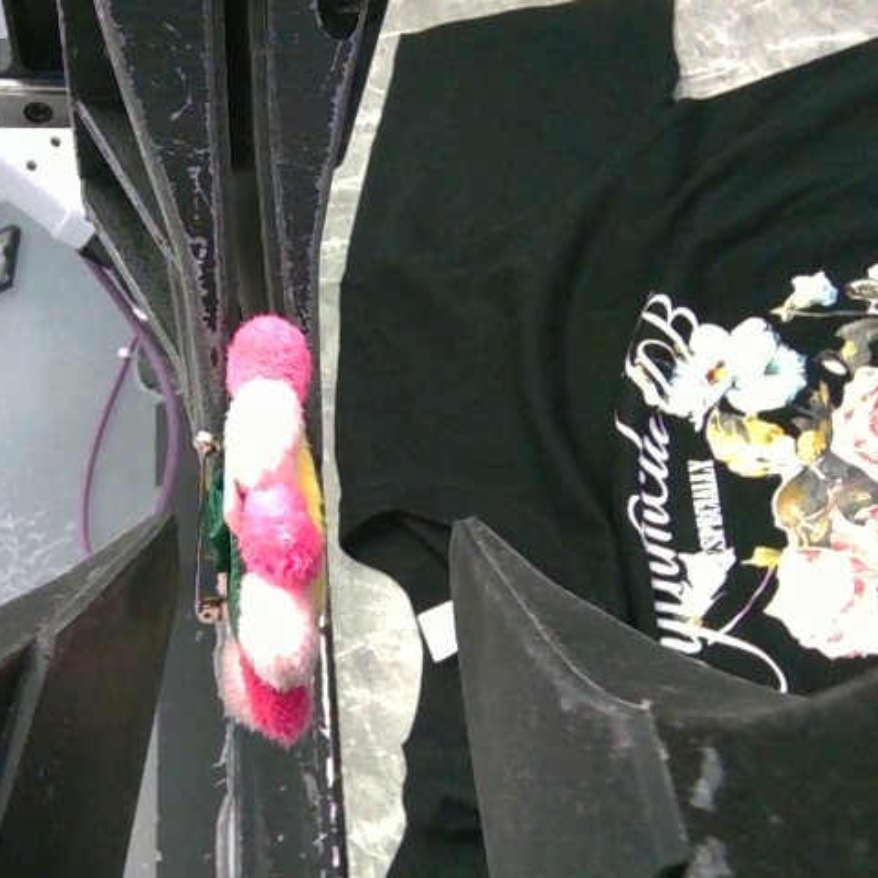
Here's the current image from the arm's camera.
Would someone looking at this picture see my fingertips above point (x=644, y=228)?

No.

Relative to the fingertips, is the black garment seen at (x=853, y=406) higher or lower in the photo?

Higher.

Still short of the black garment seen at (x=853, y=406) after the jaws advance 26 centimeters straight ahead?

No.

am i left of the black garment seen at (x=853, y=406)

Yes.

